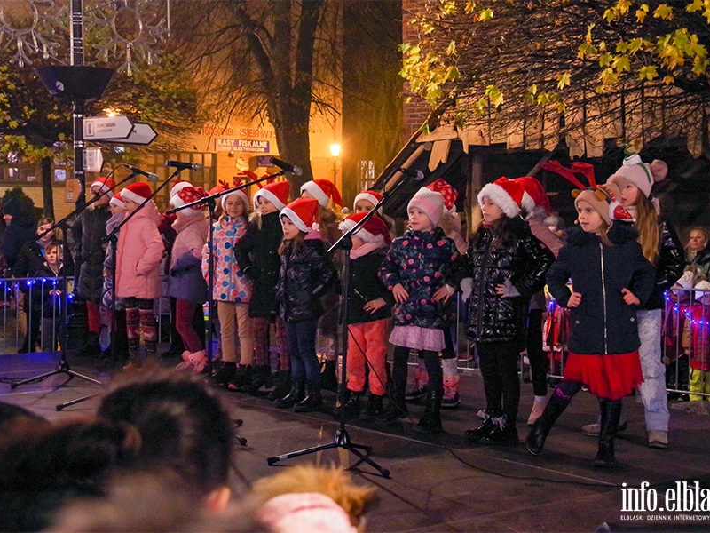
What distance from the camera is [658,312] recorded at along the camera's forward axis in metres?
6.99

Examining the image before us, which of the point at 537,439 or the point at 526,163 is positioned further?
the point at 526,163

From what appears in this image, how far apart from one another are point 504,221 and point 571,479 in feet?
6.64

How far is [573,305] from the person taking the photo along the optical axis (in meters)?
6.59

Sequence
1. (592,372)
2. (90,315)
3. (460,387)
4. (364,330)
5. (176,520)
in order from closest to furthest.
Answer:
(176,520) < (592,372) < (364,330) < (460,387) < (90,315)

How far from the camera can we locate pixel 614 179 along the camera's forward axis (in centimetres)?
699

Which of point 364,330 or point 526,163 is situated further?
point 526,163

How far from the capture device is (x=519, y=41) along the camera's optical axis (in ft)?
34.0

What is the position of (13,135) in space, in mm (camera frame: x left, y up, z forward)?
(8486, 3256, 23487)

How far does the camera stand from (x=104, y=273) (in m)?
11.1

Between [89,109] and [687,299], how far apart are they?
17740 mm

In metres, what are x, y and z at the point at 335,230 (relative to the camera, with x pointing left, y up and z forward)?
(0.19, 0.35, 9.25)

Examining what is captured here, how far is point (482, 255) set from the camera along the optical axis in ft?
23.7

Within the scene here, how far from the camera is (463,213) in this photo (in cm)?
1791

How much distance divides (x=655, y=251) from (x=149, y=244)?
18.2 feet

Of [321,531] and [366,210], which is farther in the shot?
[366,210]

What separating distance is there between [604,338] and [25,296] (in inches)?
301

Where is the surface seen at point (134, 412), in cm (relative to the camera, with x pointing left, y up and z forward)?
(46, -30, 196)

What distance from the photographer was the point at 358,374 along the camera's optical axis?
8.16 m

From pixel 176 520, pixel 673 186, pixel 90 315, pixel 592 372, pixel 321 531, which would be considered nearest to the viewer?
pixel 176 520

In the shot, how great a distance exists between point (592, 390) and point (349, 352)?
245cm

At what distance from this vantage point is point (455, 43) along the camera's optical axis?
11163mm

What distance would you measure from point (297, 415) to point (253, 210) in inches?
96.5
